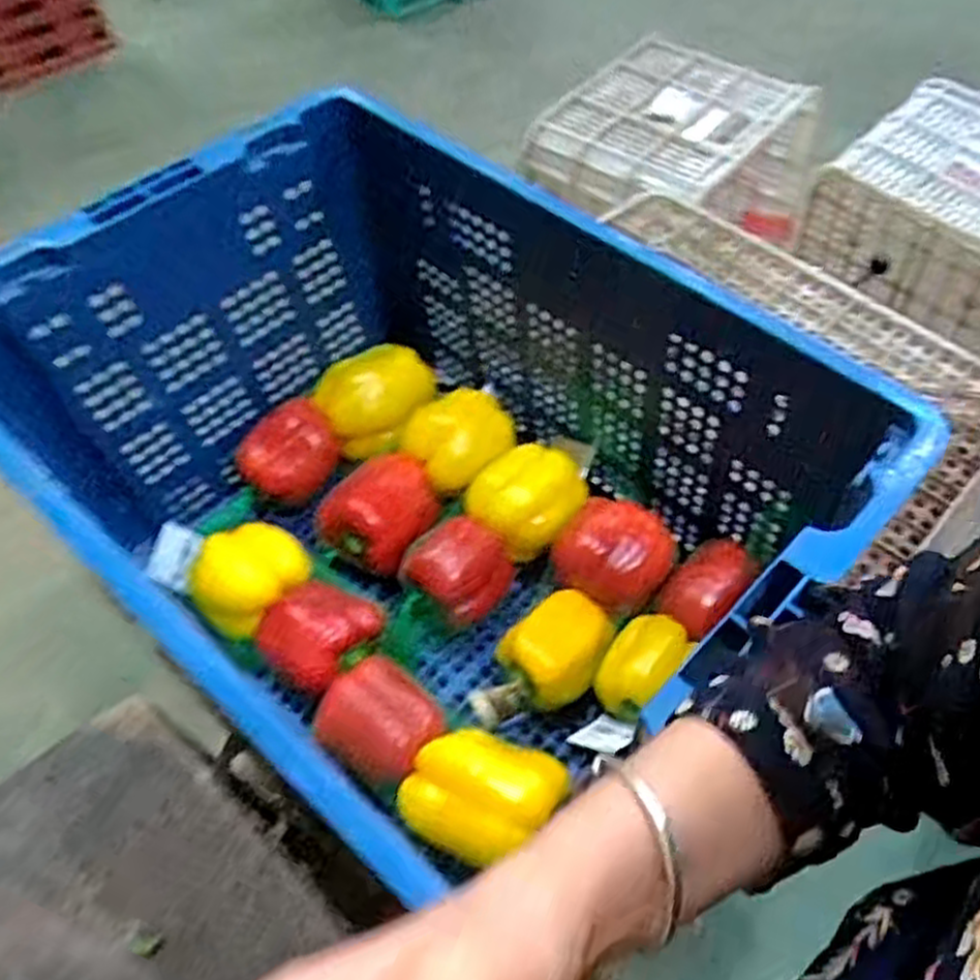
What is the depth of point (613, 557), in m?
0.69
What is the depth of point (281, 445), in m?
0.75
